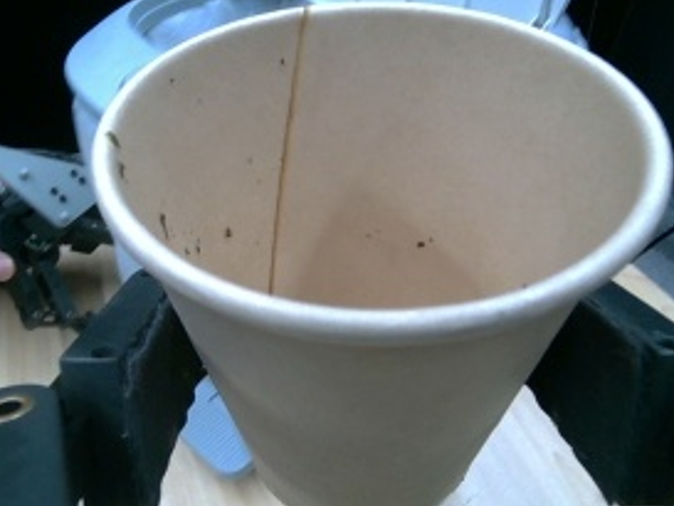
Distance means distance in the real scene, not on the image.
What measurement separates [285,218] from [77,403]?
0.061m

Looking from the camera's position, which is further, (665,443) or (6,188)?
(6,188)

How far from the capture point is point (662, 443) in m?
0.073

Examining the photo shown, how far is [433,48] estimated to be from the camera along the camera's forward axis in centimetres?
9.0

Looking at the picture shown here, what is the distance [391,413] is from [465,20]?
6.2 centimetres

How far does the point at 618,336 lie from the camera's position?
0.243ft

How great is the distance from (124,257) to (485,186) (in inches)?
7.79

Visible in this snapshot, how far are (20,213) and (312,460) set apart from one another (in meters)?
0.360

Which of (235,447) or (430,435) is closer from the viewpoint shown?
(430,435)

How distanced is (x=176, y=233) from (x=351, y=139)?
40 millimetres

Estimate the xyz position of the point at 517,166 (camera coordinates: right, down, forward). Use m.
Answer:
(0.030, -0.014, 0.091)

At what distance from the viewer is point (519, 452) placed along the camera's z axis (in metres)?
0.356

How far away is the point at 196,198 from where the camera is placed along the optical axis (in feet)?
0.289

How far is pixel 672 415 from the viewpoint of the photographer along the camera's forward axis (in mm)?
71

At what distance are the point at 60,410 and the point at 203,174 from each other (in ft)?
0.139

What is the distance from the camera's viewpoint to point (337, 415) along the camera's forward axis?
0.062 m

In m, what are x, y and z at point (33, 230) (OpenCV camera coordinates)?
(-0.214, -0.016, 0.369)

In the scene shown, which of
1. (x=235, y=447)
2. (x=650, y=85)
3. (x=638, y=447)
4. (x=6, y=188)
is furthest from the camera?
(x=650, y=85)

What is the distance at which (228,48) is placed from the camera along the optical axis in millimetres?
84

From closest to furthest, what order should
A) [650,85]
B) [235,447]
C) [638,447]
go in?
[638,447]
[235,447]
[650,85]

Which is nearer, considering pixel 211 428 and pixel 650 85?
pixel 211 428

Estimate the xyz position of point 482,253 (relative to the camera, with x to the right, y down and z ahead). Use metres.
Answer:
(0.028, 0.000, 0.106)

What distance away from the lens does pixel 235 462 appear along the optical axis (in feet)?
1.027
